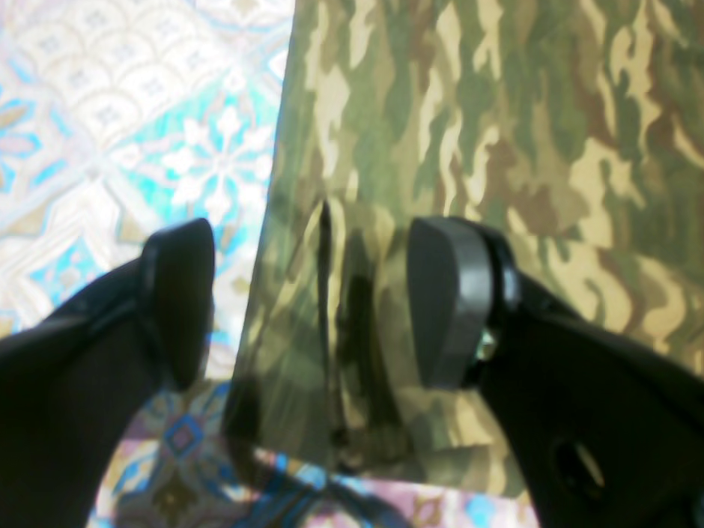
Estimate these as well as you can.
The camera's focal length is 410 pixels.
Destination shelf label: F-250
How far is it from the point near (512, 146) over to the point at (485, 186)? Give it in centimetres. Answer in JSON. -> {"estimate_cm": 3.0}
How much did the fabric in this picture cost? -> I can't tell its price from a photo.
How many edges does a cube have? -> 12 edges
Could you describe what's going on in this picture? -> Two dark gripper fingers are spread apart over a piece of camouflage-patterned fabric lying on a surface with a colourful tile-like design.
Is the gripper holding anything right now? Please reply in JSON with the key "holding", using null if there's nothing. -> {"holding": null}
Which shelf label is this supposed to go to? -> Shelf F-250
